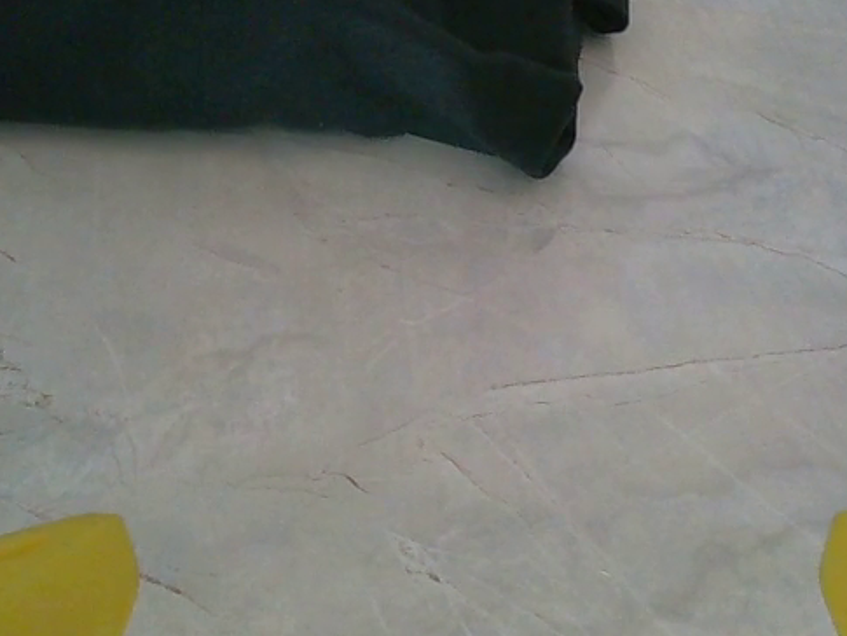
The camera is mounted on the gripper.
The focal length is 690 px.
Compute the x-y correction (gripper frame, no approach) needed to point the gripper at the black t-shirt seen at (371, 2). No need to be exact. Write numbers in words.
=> left by three centimetres / up by six centimetres
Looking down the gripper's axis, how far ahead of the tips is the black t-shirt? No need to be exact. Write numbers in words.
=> fourteen centimetres
